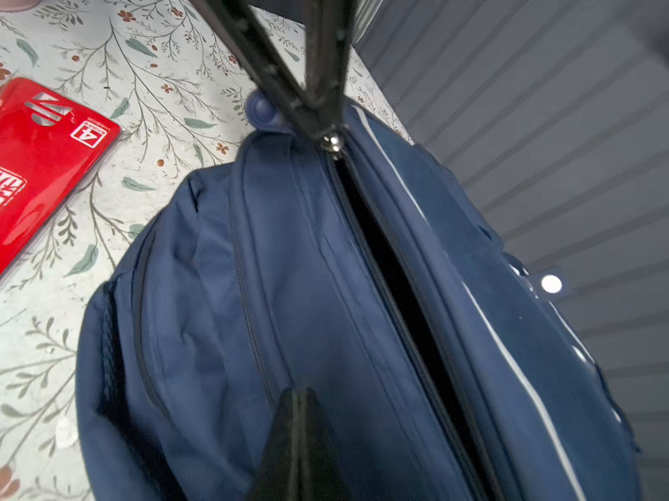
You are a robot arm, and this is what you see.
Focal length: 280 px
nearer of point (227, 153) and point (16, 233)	Point (16, 233).
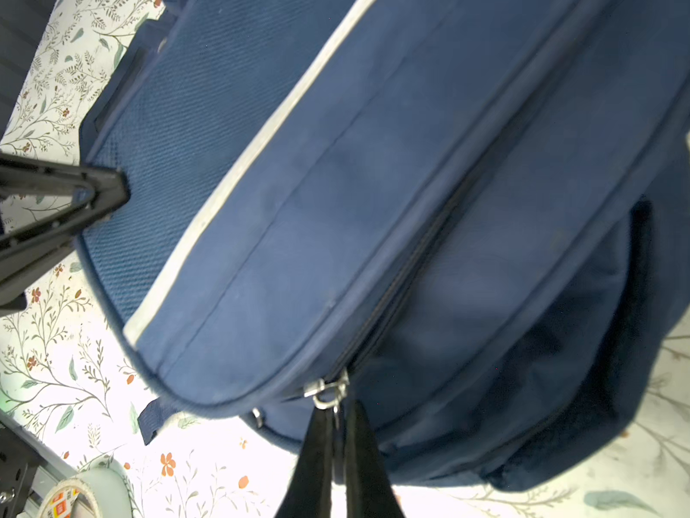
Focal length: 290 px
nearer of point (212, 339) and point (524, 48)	Point (524, 48).
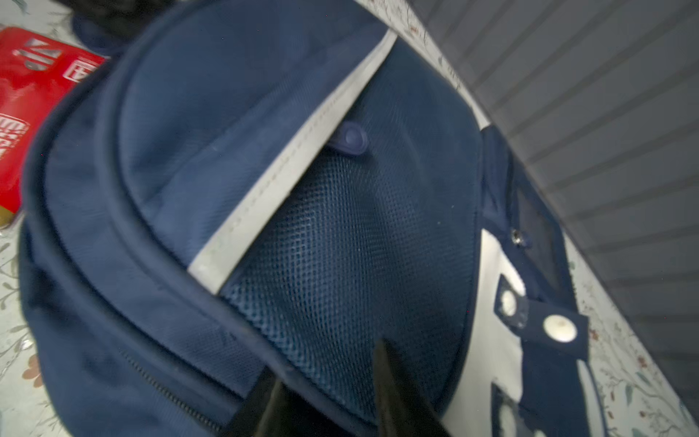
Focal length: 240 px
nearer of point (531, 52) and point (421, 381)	Point (421, 381).
